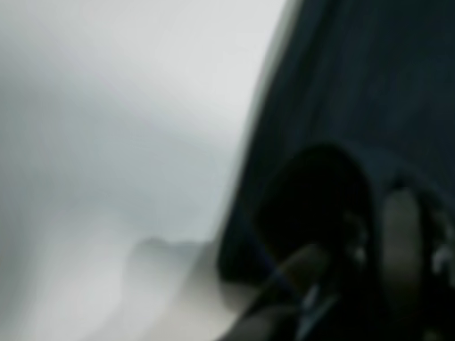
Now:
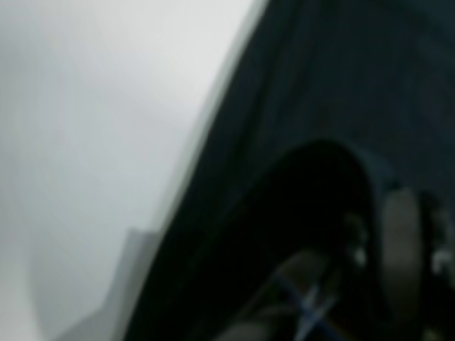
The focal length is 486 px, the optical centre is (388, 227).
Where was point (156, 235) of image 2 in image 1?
[264, 69]
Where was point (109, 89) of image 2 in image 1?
out of view
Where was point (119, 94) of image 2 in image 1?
out of view
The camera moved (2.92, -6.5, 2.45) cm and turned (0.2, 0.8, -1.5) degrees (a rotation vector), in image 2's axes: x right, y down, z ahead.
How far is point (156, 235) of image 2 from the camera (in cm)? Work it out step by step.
In image 1: (264, 69)
Lens distortion: small
Corrected for the turn = (264, 69) rotated by (-0.2, -0.8, 1.5) degrees = (261, 67)
Shift in y = 67 - 235 = -168 px
Pixels from centre = 67 - 227 = -160 px
Depth = (focal length × move down - pixels from centre × move ahead) / shift = (486 × (-6.5) - (-160) × 2.45) / (-168) = (-3159 - (-392)) / (-168) = -2767 / (-168) = 16.5 cm
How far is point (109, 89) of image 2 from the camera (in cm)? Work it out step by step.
In image 1: out of view, so can't triangulate
Depth ≈ 16.3 cm
